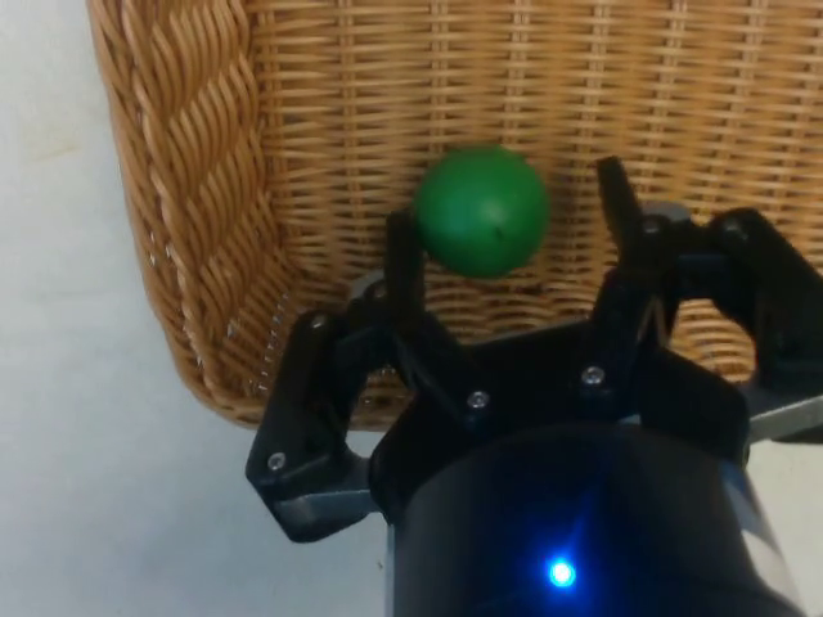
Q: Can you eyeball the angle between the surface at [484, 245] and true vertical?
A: 89°
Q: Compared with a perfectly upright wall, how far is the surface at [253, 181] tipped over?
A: 25°
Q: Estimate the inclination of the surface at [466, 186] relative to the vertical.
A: 41°
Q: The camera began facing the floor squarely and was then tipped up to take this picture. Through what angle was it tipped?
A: 31°
